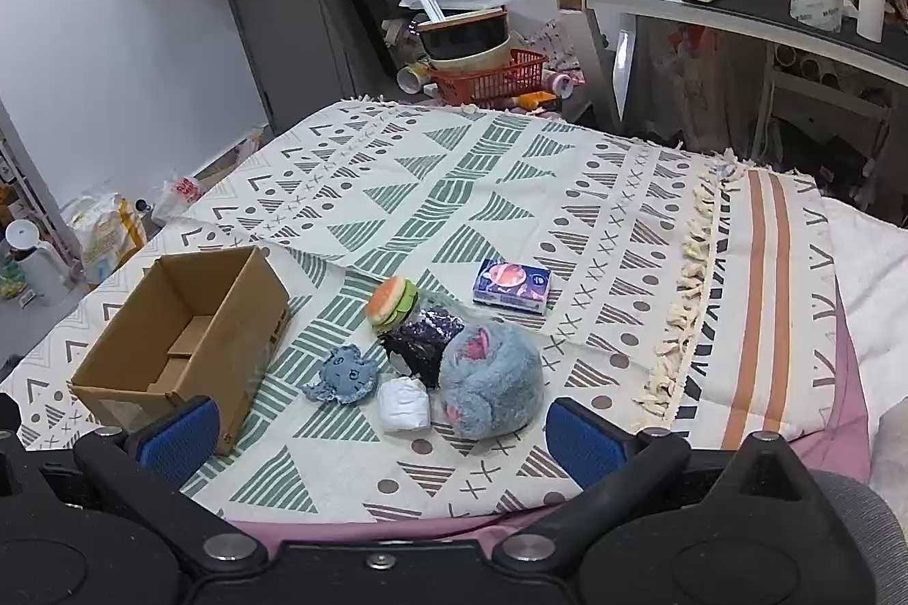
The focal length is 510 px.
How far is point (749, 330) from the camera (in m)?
0.390
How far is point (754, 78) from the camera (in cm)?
73.4
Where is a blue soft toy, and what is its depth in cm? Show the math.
Position in the image: (489, 380)
Edge pixels: (440, 387), (541, 371)
Size in the image = √((541 - 440)² + (387 - 371)²) = 102 px
True size ≈ 8.1 cm
Depth = focal length × true size / size in the image = 510 × 8.1 / 102 = 40.5 cm
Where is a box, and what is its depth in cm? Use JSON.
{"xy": [166, 361], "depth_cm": 56.4}
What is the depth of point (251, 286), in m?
0.496
